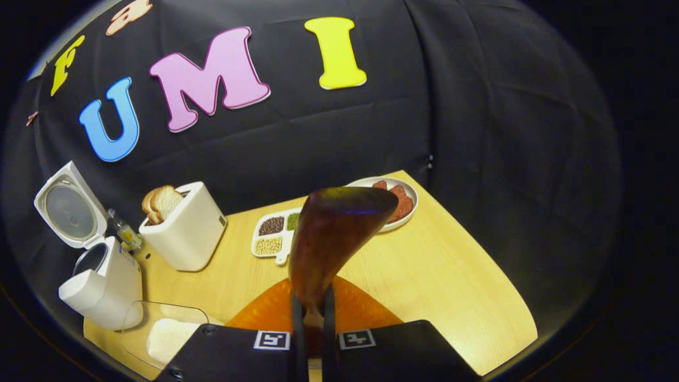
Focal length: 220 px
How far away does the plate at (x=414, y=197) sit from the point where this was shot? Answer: 47.3 centimetres.
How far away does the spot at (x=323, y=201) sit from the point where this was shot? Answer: 7.7 centimetres.
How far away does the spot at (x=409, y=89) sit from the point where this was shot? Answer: 65.2 centimetres.
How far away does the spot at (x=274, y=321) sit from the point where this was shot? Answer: 8.0 centimetres.
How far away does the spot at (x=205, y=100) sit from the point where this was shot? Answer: 48.8 centimetres.
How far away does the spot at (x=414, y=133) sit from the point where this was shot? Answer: 75.0 centimetres.
